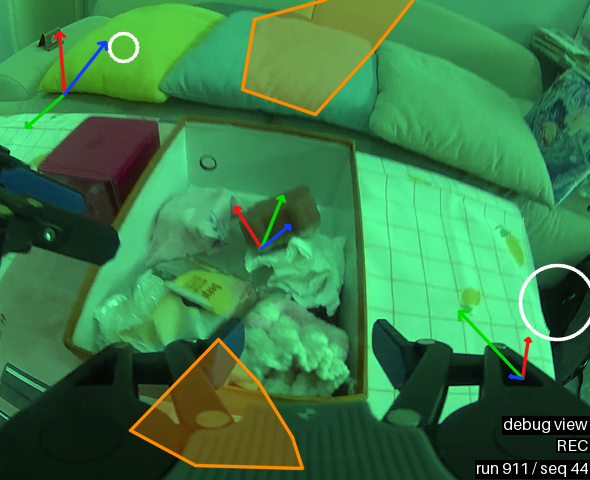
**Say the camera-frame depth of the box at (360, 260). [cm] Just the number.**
27.1

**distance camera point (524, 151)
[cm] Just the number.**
54.3

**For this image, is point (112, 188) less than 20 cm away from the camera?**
no

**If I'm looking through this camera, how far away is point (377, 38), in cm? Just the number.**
99.7

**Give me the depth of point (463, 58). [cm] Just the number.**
98.3

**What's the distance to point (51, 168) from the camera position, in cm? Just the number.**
28.1

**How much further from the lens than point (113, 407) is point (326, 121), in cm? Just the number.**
54.3

